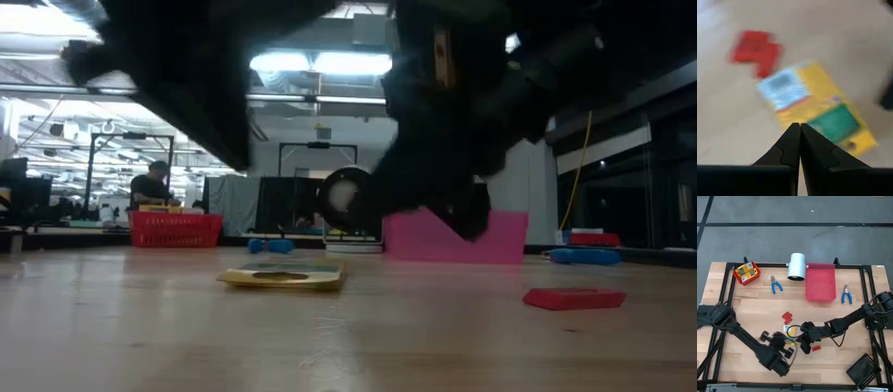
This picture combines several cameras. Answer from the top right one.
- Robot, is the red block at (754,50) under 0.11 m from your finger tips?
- No.
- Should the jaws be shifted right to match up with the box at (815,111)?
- Yes.
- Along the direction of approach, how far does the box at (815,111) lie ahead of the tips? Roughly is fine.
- 7 cm.
